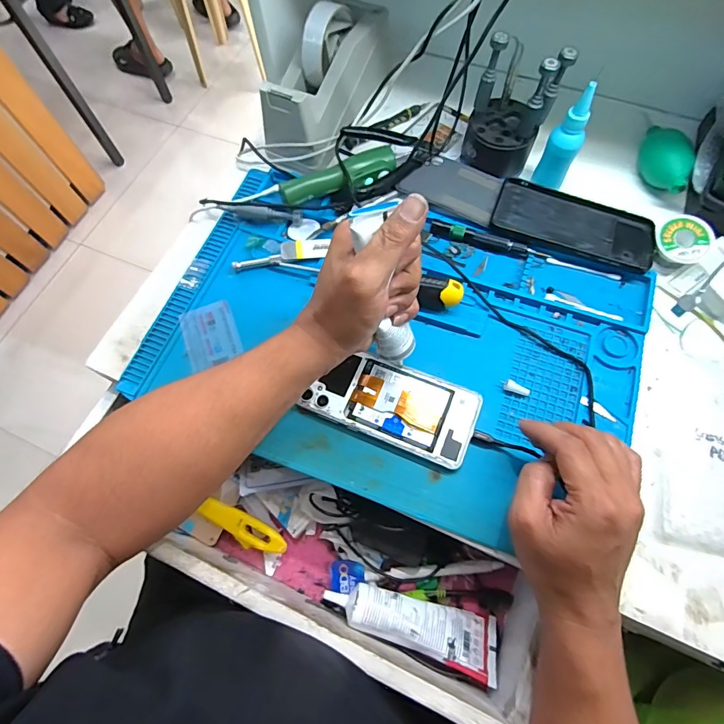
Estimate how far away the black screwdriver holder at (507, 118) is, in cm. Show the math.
Edges: (519, 41), (484, 173)
Real span across the line of sight ~ 14.5 cm
Apparent span = sqrt((519 - 484)**2 + (173 - 41)**2) = 137 px
Focal length ~ 420 px
Depth = focal length * real span / apparent span = 420 * 14.5 / 137 = 44.5 cm
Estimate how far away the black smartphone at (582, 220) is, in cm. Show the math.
Edges: (495, 202), (655, 252)
Real span across the line of sight ~ 18.5 cm
Apparent span = sqrt((655 - 495)**2 + (252 - 202)**2) = 168 px
Depth = focal length * real span / apparent span = 420 * 18.5 / 168 = 46.2 cm
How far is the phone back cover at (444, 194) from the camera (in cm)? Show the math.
Edges: (399, 182), (490, 220)
Real span across the line of sight ~ 11.3 cm
Apparent span = sqrt((490 - 399)**2 + (220 - 182)**2) = 99 px
Depth = focal length * real span / apparent span = 420 * 11.3 / 99 = 47.9 cm
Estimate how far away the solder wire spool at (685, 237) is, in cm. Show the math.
Edges: (655, 238), (716, 238)
Real span across the line of sight ~ 6.3 cm
Apparent span = 716 - 655 = 61 px
Depth = focal length * real span / apparent span = 420 * 6.3 / 61 = 43.4 cm
